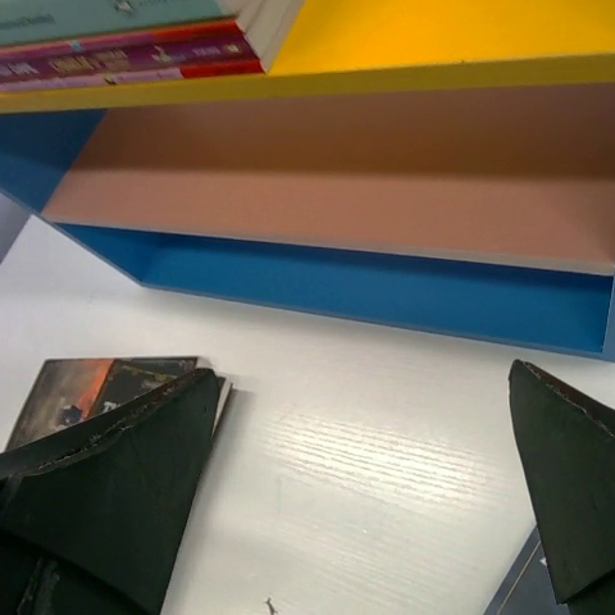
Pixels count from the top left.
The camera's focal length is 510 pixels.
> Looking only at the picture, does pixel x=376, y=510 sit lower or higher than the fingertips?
Pixel x=376, y=510 is lower in the picture.
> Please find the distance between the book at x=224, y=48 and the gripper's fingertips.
I estimate 15.2 centimetres.
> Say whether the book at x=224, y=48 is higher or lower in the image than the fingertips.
In the image, the book at x=224, y=48 appears higher than the fingertips.
